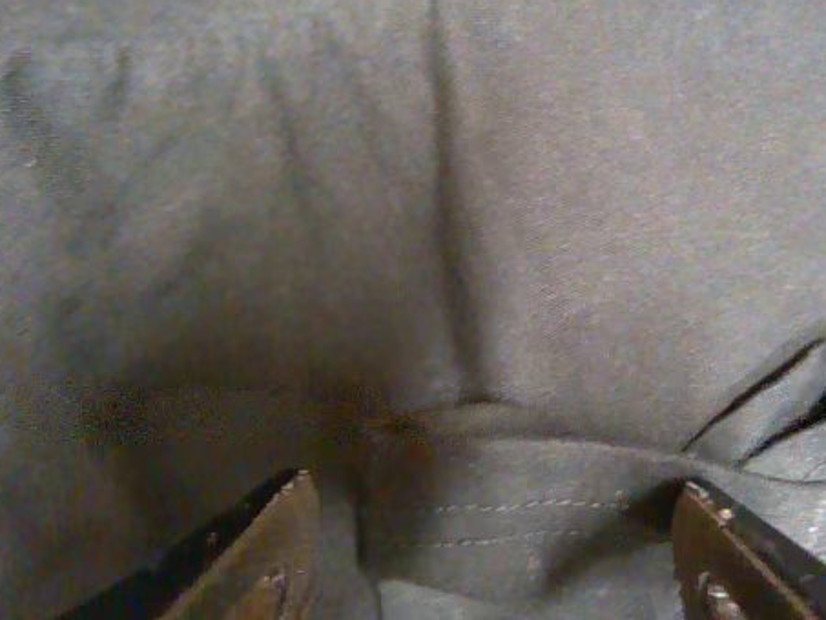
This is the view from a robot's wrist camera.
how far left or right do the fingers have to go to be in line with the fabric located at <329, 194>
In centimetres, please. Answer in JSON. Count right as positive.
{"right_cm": -3.5}
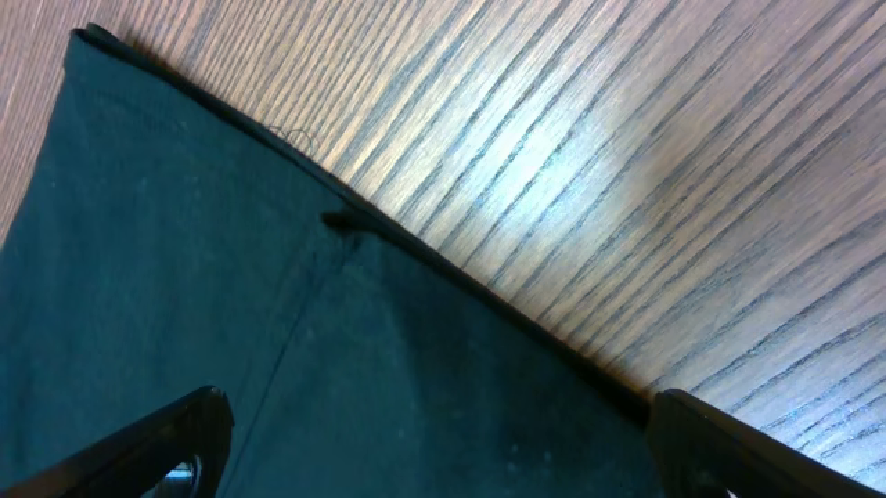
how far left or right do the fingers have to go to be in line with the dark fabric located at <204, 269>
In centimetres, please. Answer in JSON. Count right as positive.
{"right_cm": -10.3}
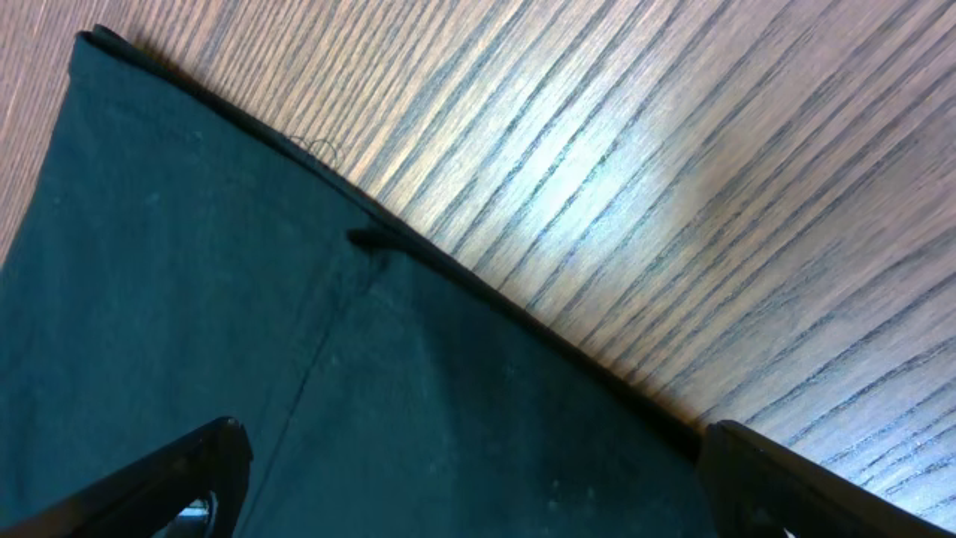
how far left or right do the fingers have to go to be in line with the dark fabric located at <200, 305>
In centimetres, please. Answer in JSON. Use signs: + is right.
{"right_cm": -11.4}
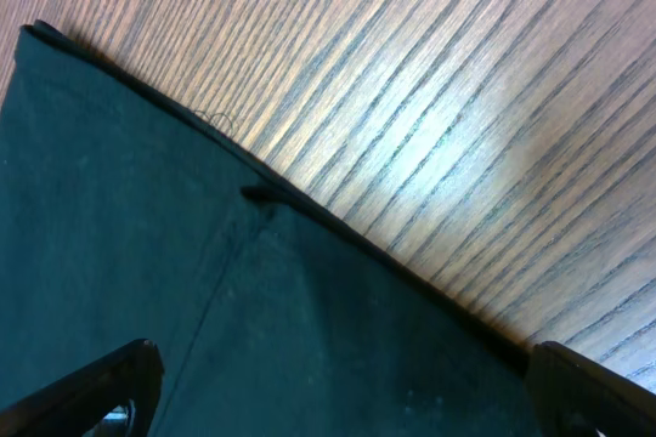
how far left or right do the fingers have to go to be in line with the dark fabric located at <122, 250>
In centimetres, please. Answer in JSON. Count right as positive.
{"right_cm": -11.4}
